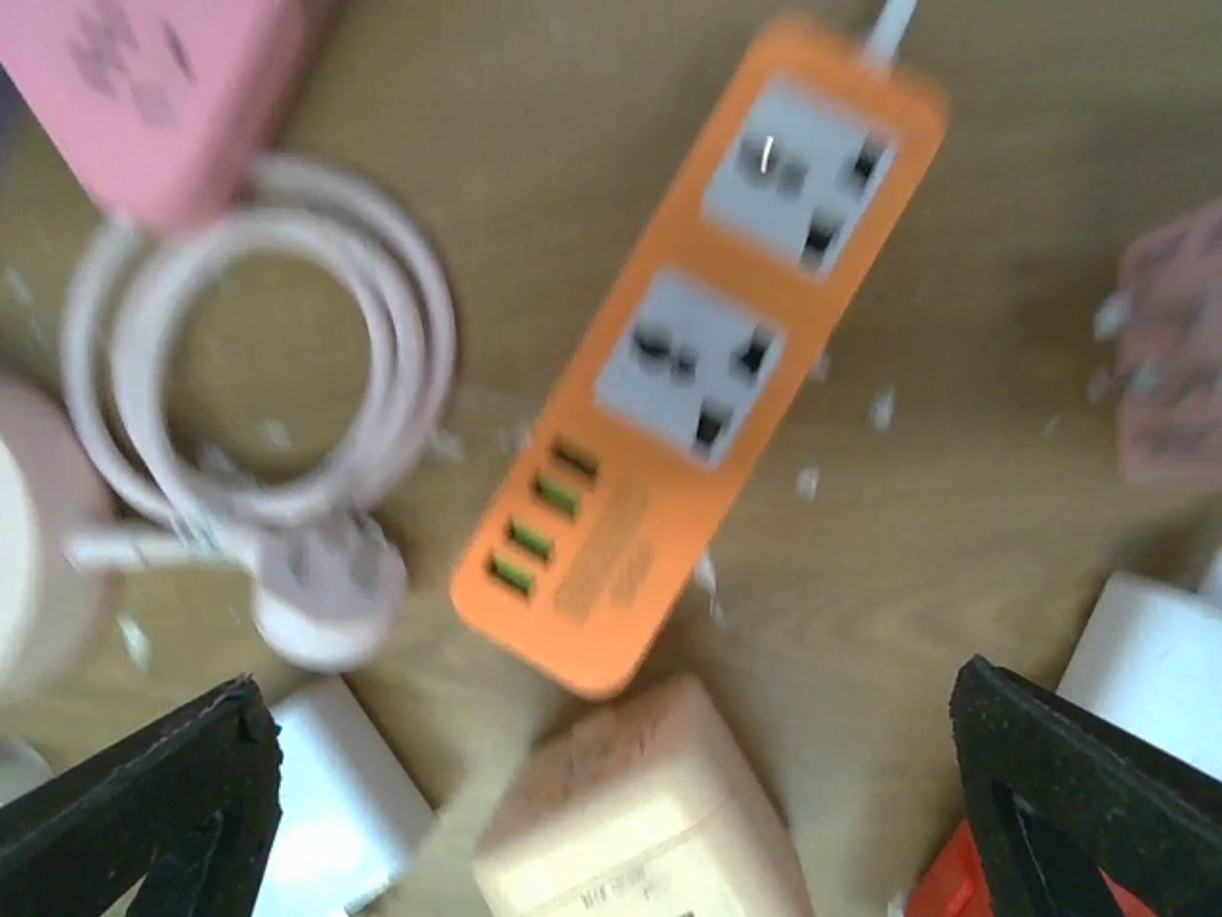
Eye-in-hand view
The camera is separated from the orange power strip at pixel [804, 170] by 16.9 cm.
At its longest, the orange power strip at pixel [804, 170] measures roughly 15.8 cm.
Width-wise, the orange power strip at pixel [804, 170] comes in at 4.8 cm.
